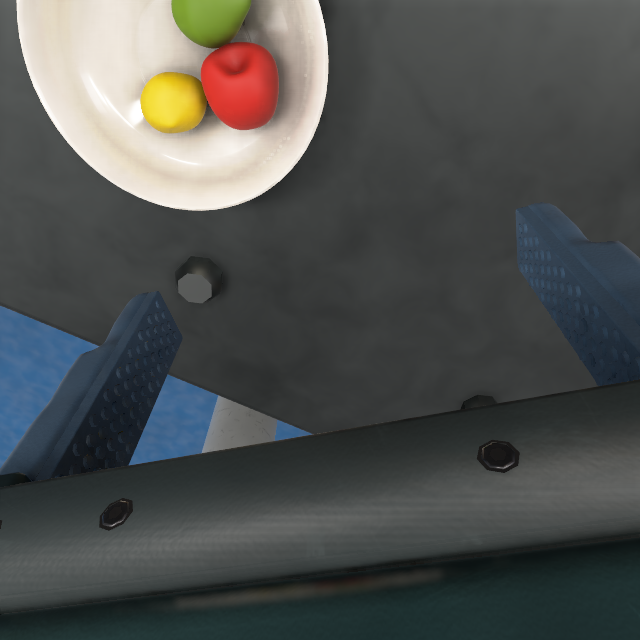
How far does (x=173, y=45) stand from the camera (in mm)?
337

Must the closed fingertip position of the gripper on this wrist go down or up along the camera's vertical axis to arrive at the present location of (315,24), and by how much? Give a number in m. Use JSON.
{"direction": "up", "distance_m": 0.165}

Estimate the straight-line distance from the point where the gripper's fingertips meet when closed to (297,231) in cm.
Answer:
27.7

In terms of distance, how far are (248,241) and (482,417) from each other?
1.257 feet

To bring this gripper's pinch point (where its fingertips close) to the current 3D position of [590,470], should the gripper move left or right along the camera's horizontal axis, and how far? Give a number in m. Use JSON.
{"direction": "right", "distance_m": 0.025}

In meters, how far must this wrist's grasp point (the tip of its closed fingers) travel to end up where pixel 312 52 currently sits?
0.223

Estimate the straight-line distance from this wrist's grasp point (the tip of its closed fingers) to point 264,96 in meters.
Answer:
0.215

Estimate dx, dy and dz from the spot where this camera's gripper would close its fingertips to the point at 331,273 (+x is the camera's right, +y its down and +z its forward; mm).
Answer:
(6, -30, 291)

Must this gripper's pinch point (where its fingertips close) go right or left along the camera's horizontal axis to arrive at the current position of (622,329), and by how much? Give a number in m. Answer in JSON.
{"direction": "right", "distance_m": 0.051}

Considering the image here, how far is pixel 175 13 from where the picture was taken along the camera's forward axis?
0.299 meters

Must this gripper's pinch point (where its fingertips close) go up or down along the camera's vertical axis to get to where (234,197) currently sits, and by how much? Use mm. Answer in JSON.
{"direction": "up", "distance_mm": 76}

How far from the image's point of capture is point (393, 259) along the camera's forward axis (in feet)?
1.421

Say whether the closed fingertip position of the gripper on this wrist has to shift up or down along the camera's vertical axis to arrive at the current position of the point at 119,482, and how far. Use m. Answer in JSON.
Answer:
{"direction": "down", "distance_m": 0.037}

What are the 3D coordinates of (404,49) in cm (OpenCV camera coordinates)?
(6.0, -19.1, 34.0)

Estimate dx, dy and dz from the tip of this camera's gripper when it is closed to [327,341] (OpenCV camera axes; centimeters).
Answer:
(0.3, 3.5, 33.5)

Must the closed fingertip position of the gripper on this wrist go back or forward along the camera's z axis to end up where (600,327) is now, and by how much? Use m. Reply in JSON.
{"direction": "back", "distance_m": 0.058}

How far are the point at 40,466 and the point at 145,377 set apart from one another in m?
0.041

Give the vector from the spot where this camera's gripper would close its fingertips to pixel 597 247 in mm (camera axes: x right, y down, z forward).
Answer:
(59, -3, -43)

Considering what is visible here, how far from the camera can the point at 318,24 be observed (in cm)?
28.6

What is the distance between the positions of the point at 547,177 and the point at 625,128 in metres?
0.062
